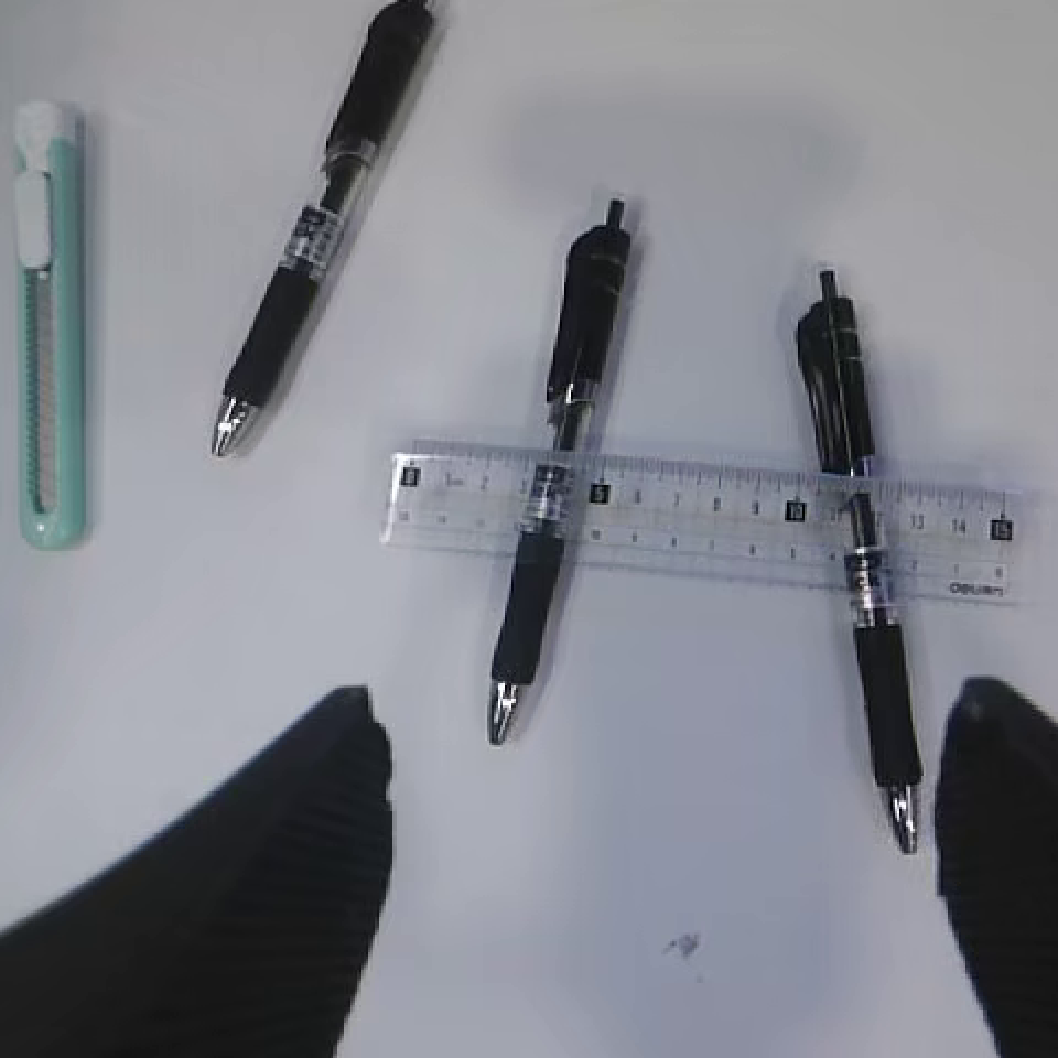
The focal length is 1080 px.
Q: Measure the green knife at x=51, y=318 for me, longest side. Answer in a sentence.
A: It's 12.7 centimeters long.
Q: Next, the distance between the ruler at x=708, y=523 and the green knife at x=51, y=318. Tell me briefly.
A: Approximately 19.2 centimeters.
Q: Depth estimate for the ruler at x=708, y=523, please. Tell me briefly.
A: Roughly 27.2 centimeters from the viewpoint.
